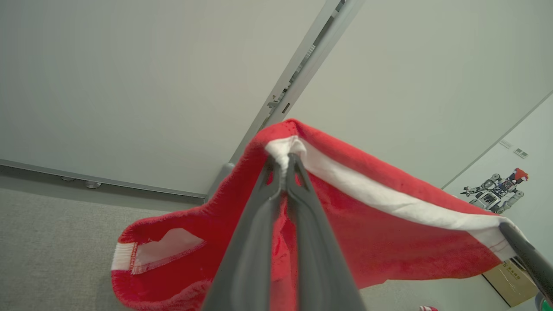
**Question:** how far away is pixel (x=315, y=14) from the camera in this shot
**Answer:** About 460 mm.

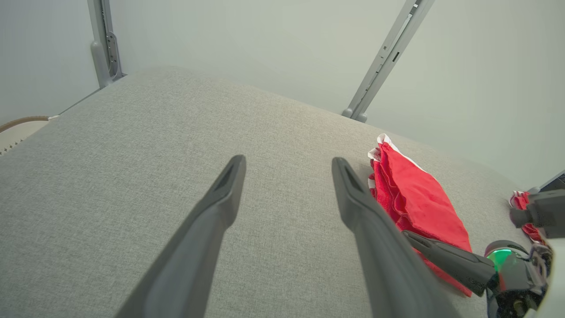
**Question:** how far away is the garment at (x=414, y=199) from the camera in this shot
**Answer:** About 289 mm.

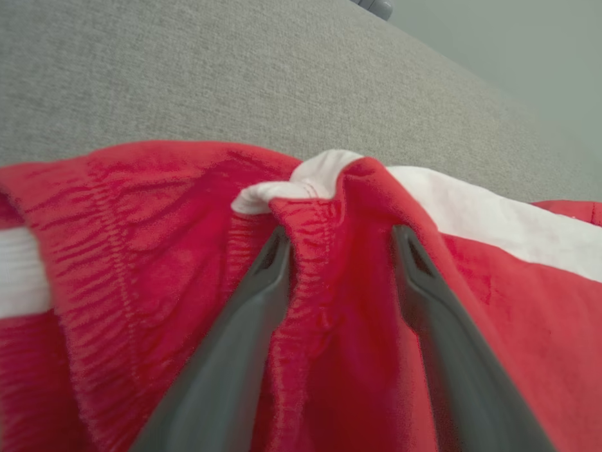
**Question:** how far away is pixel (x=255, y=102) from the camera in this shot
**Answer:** About 151 mm.

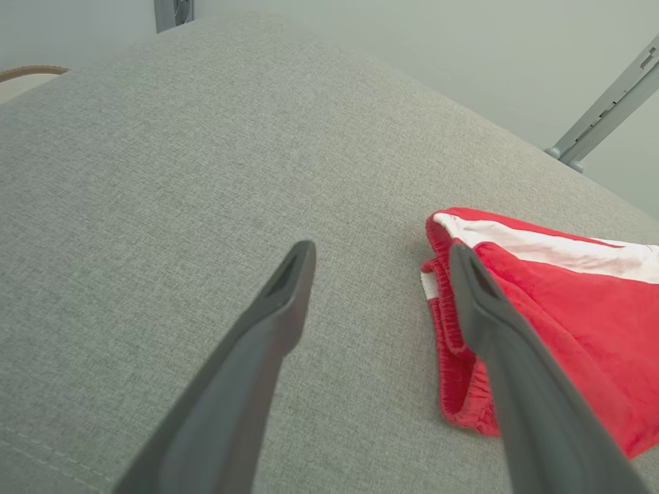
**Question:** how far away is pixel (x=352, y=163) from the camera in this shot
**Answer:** About 281 mm.

